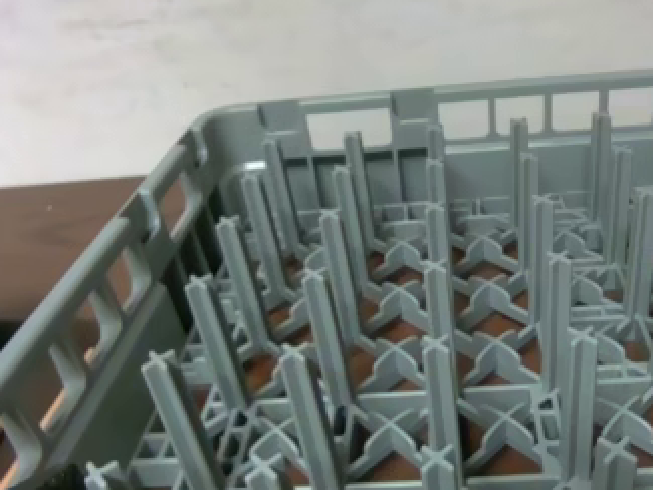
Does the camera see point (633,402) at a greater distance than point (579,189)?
no

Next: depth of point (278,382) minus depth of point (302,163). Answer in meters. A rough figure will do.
-0.15 meters

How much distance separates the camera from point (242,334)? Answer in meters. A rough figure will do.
0.39 meters

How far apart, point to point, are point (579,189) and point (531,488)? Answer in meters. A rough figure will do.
0.26 meters

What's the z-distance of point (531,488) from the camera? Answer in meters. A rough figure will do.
0.26 meters

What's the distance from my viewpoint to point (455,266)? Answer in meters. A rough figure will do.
0.41 meters

